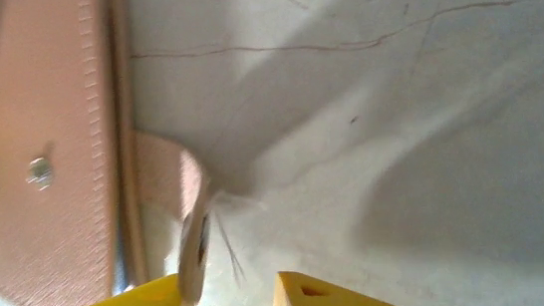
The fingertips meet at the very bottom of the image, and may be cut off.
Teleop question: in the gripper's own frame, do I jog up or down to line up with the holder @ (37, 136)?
Up

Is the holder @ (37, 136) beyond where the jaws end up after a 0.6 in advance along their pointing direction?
Yes

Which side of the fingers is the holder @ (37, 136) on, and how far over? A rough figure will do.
Left by 5 cm

